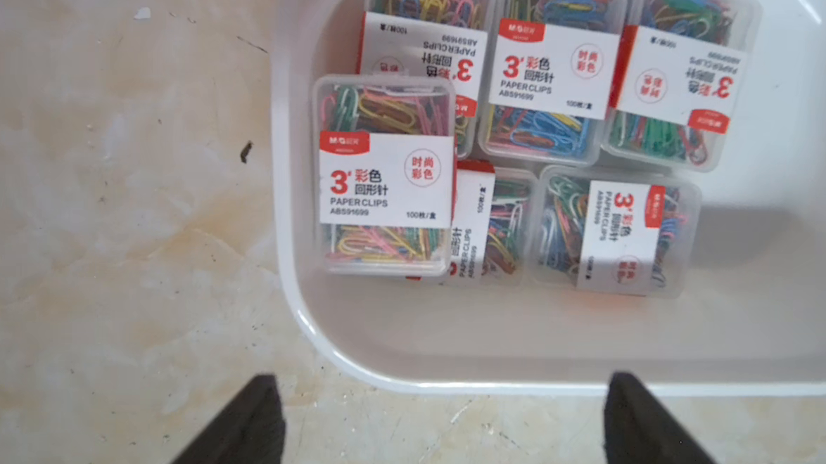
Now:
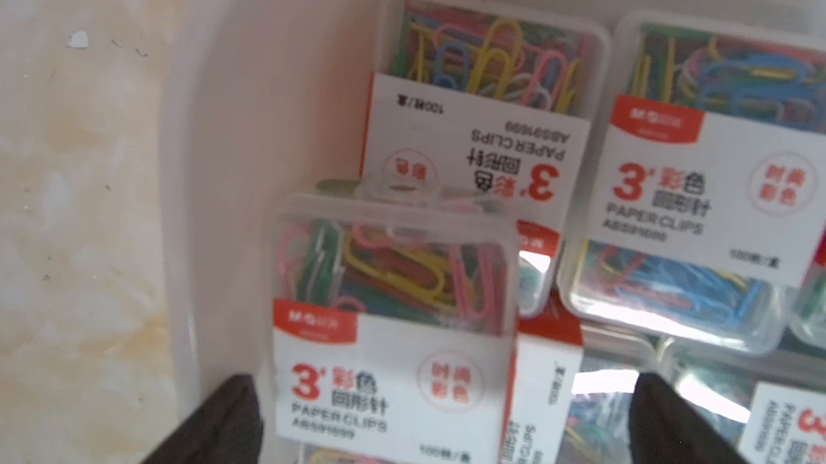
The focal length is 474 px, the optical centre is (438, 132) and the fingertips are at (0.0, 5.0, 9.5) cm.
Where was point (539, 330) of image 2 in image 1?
[469, 166]
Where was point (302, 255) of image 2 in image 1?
[334, 108]
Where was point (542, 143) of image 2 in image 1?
[462, 47]
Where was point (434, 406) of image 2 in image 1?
[414, 184]
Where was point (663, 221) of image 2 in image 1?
[530, 88]
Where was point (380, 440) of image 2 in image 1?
[383, 213]
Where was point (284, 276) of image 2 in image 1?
[325, 121]
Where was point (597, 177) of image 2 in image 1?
[494, 66]
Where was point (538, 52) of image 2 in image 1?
[457, 1]
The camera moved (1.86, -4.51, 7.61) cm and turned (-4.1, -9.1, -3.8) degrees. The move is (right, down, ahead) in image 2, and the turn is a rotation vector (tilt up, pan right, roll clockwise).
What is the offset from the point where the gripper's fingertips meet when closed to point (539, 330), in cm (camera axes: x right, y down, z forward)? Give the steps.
Same point in image 1: (469, 166)
Lens distortion: small
With the camera's turn undone = (469, 166) rotated by (4.1, 9.1, 3.8) degrees = (545, 137)
Disparity in y = 137 - 330 = -193 px
Pixels from centre = 137 - 132 = 5 px
Depth = (focal length * move down - pixels from centre * move ahead) / disparity = (474 * (-4.51) - 5 * 7.61) / (-193) = (-2137.74 - 38.05) / (-193) = -2175.79 / (-193) = 11.3 cm
Right of the camera ~ 2.4 cm
Down from the camera ~ 4.4 cm
From the fingertips = (right, down, depth) - fingertips = (2.4, 4.4, 11.3) - (0.0, 5.0, 9.5) = (2.4, -0.6, 1.8) cm
Is that point where the fingertips would close? no
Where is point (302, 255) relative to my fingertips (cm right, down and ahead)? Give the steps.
Same point in image 1: (334, 108)
Lens distortion: small
With the camera's turn undone = (334, 108) rotated by (4.1, 9.1, 3.8) degrees = (413, 70)
Disparity in y = 70 - 255 = -185 px
Pixels from centre = 70 - 132 = -62 px
Depth = (focal length * move down - pixels from centre * move ahead) / disparity = (474 * (-4.51) - (-62) * 7.61) / (-185) = (-2137.74 - (-471.82)) / (-185) = -1665.92 / (-185) = 9.0 cm
Right of the camera = (x - centre x) * depth / focal length = (302 - 438) * 9.0 / 474 = -2.6 cm
Down from the camera = (y - centre y) * depth / focal length = (255 - 132) * 9.0 / 474 = 2.3 cm
From the fingertips = (right, down, depth) - fingertips = (-2.6, 2.3, 9.0) - (0.0, 5.0, 9.5) = (-2.6, -2.7, -0.5) cm
Is that point where the fingertips would close? no
